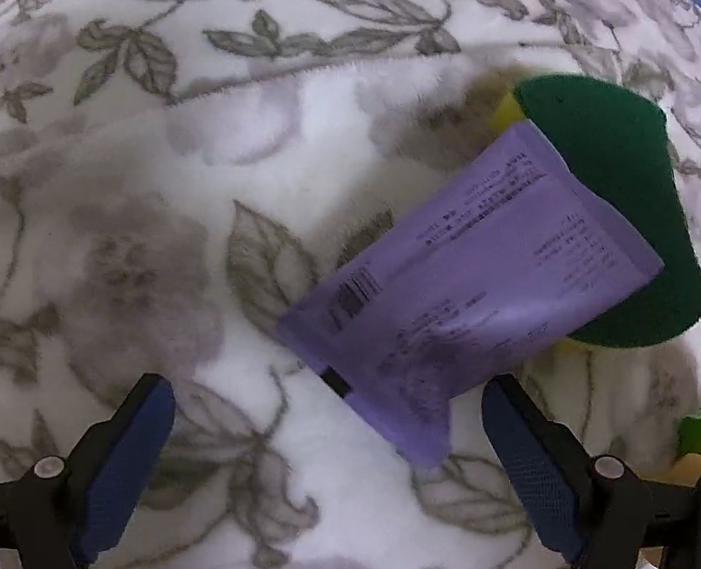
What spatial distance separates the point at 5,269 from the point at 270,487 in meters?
0.12

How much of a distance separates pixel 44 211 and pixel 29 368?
0.06 meters

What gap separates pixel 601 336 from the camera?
0.379 feet

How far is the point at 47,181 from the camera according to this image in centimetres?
11.8

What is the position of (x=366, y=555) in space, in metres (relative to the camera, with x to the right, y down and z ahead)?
(0.006, 0.087, 0.118)

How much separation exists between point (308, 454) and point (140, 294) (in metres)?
0.07

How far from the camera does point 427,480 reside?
126mm

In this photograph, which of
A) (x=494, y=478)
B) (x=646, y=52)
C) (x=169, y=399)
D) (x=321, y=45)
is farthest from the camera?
(x=646, y=52)

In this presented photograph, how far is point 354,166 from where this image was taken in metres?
0.14

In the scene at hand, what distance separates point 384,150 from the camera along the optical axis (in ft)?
0.48

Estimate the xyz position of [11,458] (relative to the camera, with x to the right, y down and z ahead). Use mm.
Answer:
(-115, 63, 105)

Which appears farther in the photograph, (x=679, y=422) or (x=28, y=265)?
(x=679, y=422)

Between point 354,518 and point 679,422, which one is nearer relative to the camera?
point 354,518

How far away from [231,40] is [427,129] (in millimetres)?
87

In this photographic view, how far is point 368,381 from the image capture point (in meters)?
0.12

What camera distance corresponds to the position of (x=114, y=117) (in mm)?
134

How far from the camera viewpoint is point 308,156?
140 millimetres

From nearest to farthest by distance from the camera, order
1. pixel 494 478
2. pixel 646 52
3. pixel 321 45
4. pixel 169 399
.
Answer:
1. pixel 169 399
2. pixel 494 478
3. pixel 321 45
4. pixel 646 52

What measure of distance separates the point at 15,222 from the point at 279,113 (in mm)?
104

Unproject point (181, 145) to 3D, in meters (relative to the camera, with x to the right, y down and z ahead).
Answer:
(-0.055, -0.045, 0.127)

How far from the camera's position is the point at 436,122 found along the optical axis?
0.493 ft

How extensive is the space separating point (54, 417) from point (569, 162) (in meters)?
0.19

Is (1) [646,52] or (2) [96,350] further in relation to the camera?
(1) [646,52]
